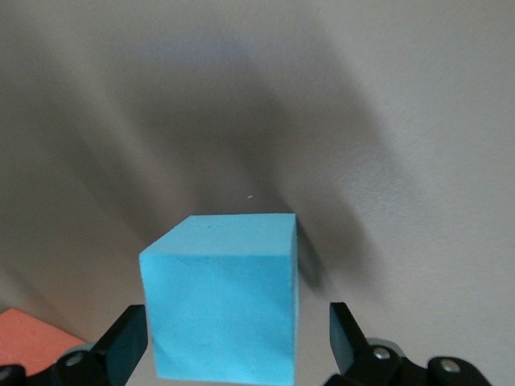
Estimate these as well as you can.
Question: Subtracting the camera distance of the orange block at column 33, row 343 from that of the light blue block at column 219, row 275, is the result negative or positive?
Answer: negative

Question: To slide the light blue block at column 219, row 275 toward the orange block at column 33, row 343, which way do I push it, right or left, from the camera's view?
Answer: left

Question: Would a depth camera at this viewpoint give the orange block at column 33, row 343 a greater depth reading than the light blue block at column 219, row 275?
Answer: yes

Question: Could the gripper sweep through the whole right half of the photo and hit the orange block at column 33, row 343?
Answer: no

